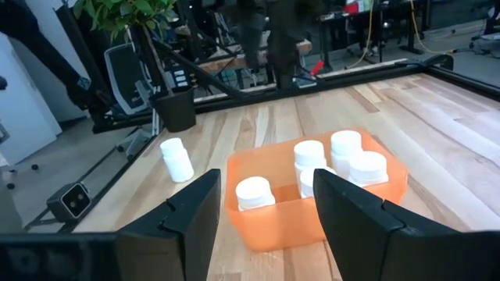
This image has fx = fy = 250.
How much should the claw move across and up or down to aim at the orange basket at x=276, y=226?
1) right 1.7 cm; up 11.6 cm
2) right 1.7 cm; down 11.6 cm
Answer: 2
Compute the depth of the orange basket in camera coordinates.
1) 38.3 cm
2) 25.5 cm
Answer: 2
Does reaching the white cap at x=344, y=139 mean moving the hand left or right?
1) right
2) left
Answer: 1
What direction, left or right, puts the gripper in line with the bottle at x=176, y=157?
1) right
2) left
Answer: 2
